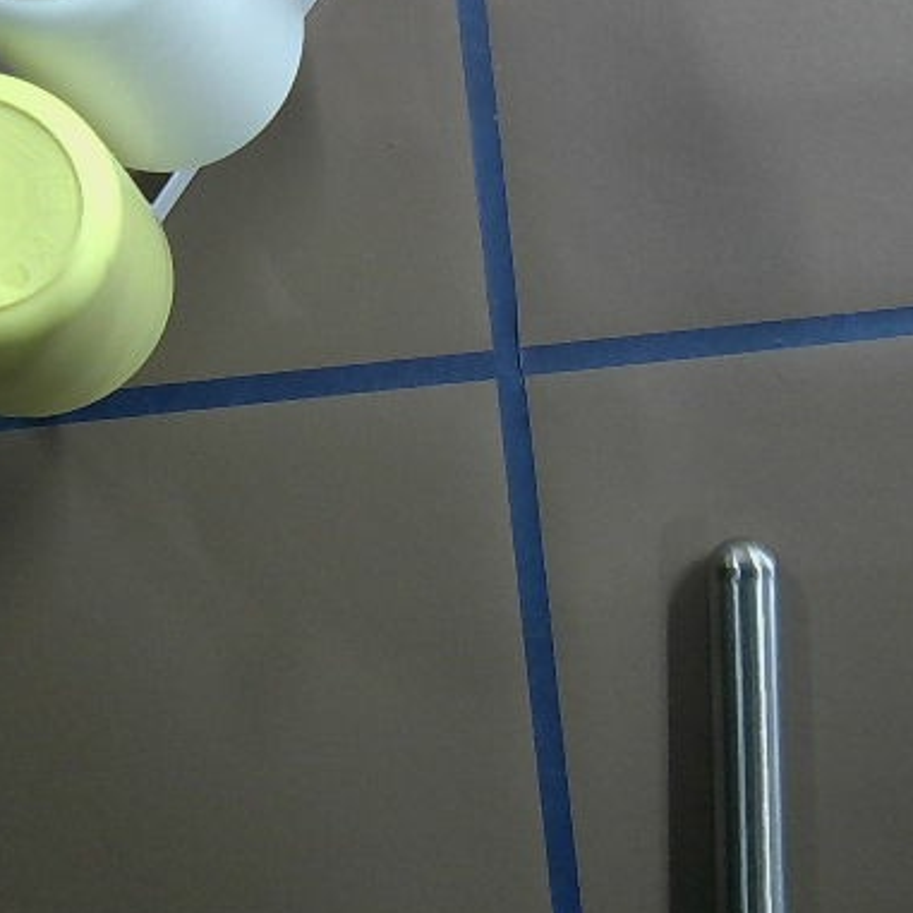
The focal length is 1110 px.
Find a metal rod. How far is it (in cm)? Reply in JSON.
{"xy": [753, 890], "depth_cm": 36.1}
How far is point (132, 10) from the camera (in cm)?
23.0
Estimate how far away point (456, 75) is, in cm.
38.1
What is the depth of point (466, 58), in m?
0.381
